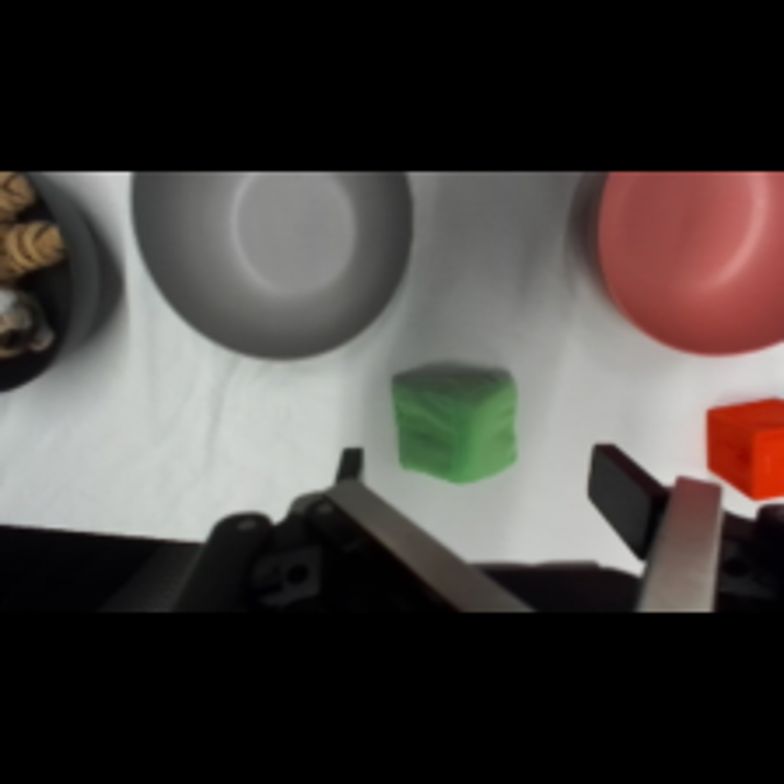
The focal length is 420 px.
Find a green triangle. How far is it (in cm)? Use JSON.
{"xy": [456, 421], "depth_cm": 31.6}
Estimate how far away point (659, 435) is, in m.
0.36
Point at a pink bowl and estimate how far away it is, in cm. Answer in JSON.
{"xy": [691, 264], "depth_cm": 31.1}
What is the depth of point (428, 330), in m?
0.34
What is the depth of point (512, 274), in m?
0.33
